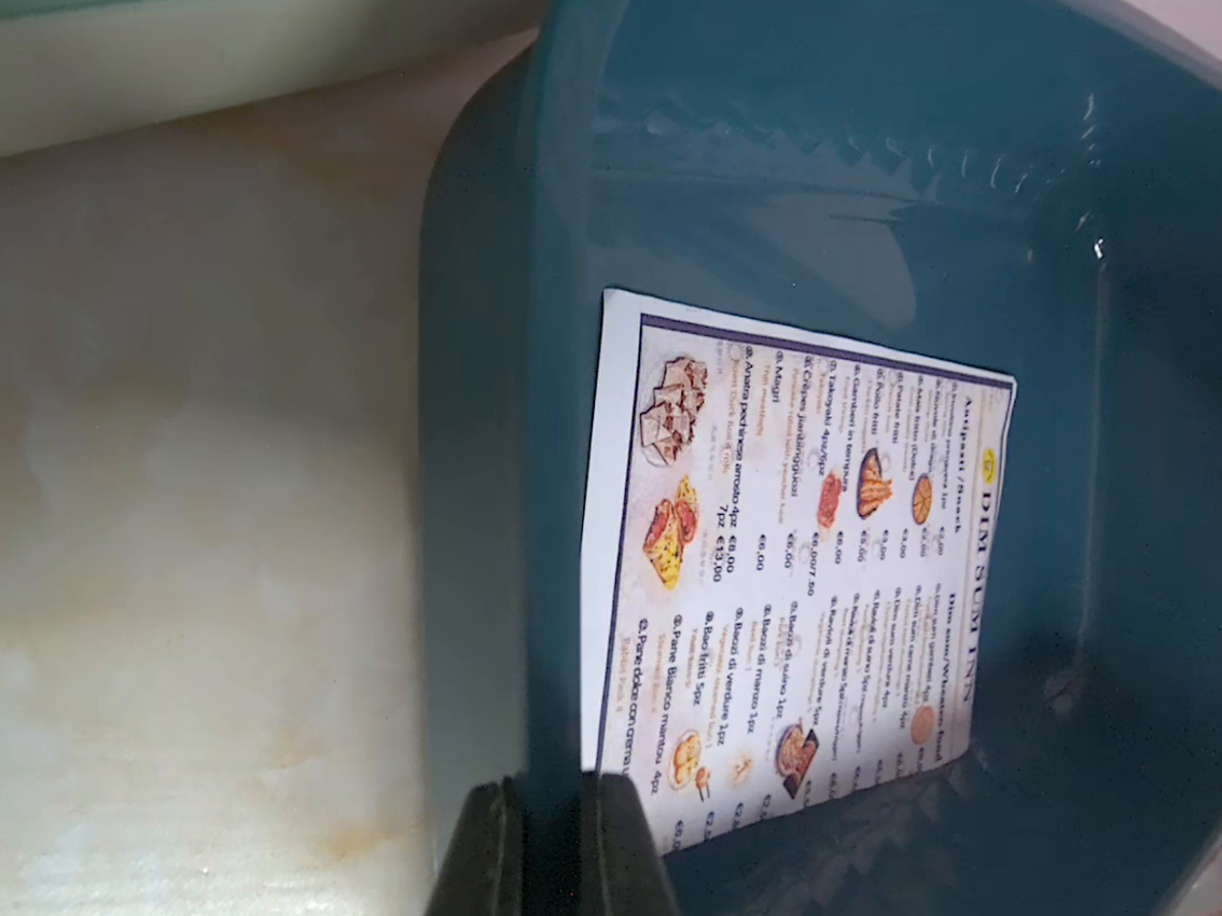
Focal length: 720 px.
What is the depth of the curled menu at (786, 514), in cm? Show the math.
Real size ≈ 13.6 cm
Edge pixels: (745, 824), (811, 332)
Size in the image = √((811 - 745)² + (824 - 332)²) = 496 px
Distance = focal length · real size / size in the image = 720 · 13.6 / 496 = 19.7 cm
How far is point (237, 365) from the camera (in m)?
0.128
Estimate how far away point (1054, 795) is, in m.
0.263
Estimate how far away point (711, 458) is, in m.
0.189
